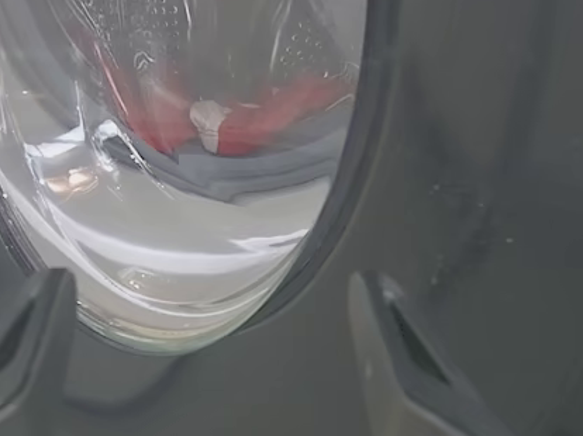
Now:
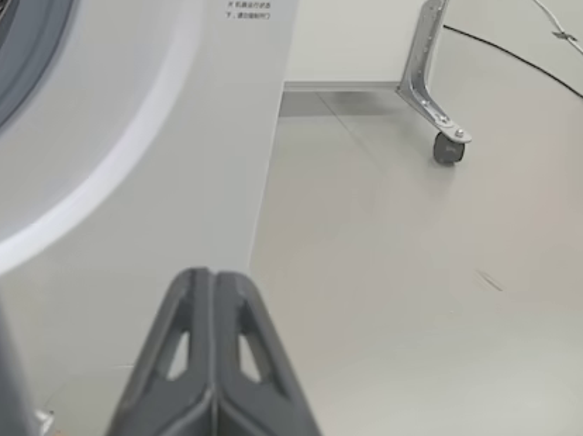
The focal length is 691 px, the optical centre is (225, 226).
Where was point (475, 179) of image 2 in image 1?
out of view
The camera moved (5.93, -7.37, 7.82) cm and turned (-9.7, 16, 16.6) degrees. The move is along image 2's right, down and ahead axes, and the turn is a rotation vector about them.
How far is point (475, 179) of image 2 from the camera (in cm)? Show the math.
In image 1: out of view, so can't triangulate
Depth ~ 117.8 cm
